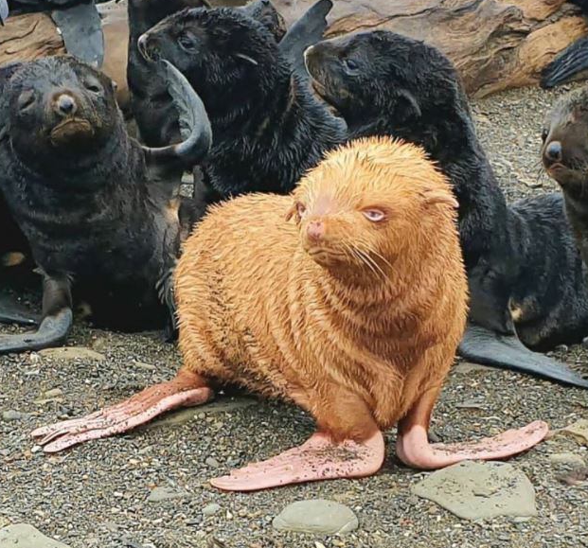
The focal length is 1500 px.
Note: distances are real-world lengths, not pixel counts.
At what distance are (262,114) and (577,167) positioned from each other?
1.79 meters

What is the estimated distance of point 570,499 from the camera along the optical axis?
4.26m

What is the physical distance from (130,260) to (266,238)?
1.48m

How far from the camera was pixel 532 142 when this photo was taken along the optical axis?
29.0ft

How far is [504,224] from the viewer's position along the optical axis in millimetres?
6342

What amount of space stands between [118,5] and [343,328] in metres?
4.92

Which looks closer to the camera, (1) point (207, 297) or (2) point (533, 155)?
(1) point (207, 297)

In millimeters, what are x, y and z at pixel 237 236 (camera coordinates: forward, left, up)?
(4901, 185, 123)

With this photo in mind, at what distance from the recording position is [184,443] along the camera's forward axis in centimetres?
469

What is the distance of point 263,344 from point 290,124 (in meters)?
2.21

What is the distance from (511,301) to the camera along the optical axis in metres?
6.42

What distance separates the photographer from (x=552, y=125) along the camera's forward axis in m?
5.41

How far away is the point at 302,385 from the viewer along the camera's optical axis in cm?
449

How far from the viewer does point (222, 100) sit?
263 inches

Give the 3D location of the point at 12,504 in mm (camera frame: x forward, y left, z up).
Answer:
(4210, 785, -645)

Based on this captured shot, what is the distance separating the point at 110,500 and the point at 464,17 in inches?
217

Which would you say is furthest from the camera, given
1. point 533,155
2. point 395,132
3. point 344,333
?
point 533,155

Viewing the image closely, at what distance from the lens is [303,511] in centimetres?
410

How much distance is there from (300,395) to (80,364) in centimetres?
126

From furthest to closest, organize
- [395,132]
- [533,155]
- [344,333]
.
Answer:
[533,155] > [395,132] > [344,333]

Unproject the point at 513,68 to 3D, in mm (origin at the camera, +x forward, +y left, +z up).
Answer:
(9582, -1403, 1312)

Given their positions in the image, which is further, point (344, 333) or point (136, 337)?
point (136, 337)

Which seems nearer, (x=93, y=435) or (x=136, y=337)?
(x=93, y=435)
